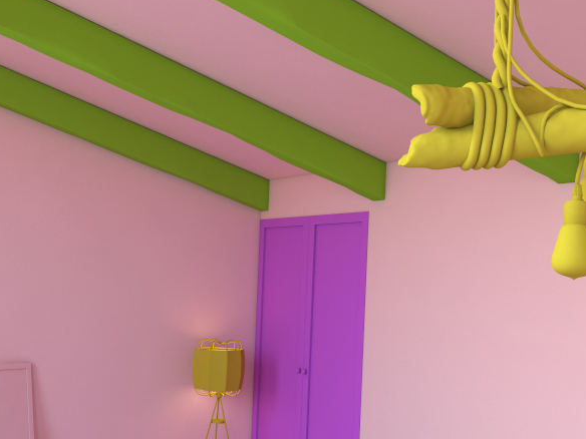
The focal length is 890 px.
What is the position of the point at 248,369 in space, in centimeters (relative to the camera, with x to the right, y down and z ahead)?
(-41, 139, 816)

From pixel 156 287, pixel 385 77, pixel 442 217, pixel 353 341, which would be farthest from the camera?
pixel 156 287

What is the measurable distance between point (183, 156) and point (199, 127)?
65 centimetres

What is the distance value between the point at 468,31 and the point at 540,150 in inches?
100

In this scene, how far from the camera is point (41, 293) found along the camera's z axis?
7192mm

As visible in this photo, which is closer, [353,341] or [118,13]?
[118,13]

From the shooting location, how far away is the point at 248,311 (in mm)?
8188

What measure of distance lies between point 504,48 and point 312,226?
5.51 metres

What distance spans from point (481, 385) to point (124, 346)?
3233 millimetres

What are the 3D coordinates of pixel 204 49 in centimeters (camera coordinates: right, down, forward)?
(-54, -103, 552)

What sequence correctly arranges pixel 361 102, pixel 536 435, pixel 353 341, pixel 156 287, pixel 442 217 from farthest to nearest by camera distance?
pixel 156 287 → pixel 353 341 → pixel 442 217 → pixel 361 102 → pixel 536 435

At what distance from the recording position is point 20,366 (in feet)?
23.0

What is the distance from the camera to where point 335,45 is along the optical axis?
4288 millimetres

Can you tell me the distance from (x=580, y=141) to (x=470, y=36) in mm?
2573

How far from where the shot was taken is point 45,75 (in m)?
6.93

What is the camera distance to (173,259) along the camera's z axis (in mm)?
7813

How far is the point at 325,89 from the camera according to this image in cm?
561

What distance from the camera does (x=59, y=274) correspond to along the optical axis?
7278mm

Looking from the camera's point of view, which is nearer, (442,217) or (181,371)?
(442,217)

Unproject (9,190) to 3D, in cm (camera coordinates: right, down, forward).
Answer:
(-223, -22, 710)

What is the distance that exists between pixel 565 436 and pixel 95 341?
3998 mm

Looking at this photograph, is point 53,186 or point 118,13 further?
point 53,186

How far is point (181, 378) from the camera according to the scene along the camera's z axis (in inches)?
307
